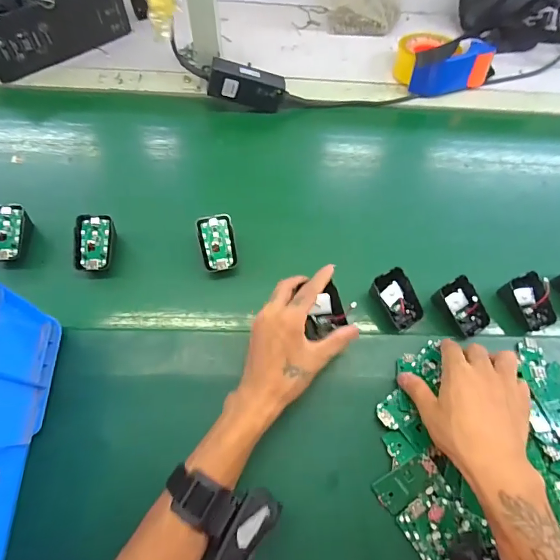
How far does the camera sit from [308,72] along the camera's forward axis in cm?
68.7

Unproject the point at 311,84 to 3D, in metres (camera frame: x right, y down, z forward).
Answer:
(0.052, -0.321, 0.626)

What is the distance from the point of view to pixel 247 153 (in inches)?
30.28

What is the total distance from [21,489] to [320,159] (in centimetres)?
67.6

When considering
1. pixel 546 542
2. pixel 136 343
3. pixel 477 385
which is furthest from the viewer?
pixel 136 343

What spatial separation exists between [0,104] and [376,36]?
2.202ft

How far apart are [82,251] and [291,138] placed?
0.448 metres

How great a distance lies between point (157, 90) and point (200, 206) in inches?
8.80

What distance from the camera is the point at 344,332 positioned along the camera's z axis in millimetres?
407

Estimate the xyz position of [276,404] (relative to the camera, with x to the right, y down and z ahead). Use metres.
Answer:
(-0.002, 0.114, 0.368)

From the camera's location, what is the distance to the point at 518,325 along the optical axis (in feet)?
1.587

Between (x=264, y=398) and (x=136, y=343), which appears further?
(x=136, y=343)

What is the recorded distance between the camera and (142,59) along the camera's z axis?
2.215ft

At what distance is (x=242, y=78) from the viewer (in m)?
0.585

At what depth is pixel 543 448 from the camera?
404mm

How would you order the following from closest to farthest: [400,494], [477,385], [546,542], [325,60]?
1. [546,542]
2. [477,385]
3. [400,494]
4. [325,60]

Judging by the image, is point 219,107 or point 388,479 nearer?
point 388,479

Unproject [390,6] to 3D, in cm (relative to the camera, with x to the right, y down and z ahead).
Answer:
(21.0, -51.8, 70.9)

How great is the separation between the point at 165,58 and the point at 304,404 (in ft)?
2.017

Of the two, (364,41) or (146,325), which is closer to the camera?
(146,325)

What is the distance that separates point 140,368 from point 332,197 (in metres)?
0.525

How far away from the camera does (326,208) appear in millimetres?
826

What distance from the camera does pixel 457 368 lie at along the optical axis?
36.8 centimetres
